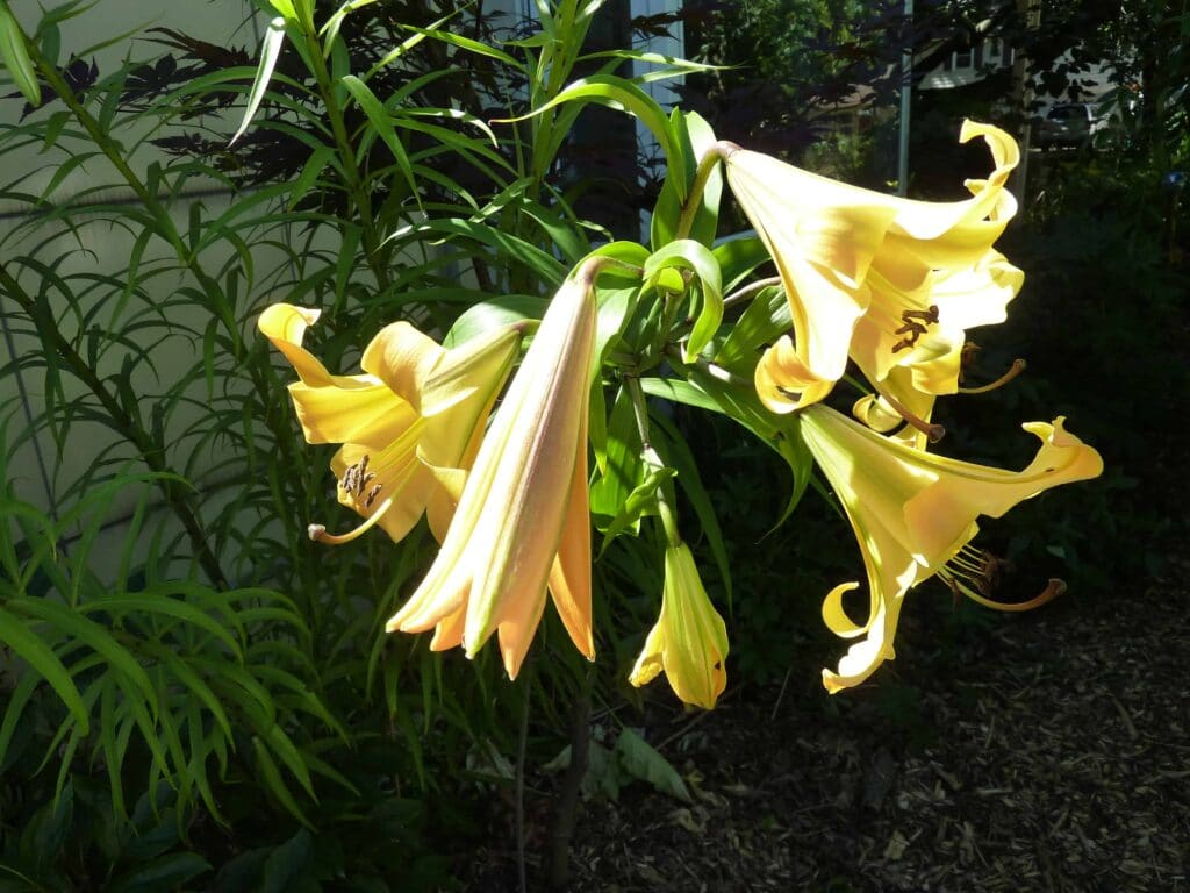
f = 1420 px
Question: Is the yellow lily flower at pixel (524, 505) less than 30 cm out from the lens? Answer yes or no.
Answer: No.

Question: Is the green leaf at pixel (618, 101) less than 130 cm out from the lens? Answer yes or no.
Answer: Yes.

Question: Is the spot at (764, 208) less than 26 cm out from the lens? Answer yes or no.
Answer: No.

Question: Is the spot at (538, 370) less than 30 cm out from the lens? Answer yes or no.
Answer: No.

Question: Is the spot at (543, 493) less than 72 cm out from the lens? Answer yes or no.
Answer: Yes.

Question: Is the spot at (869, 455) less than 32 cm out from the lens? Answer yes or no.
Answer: No.

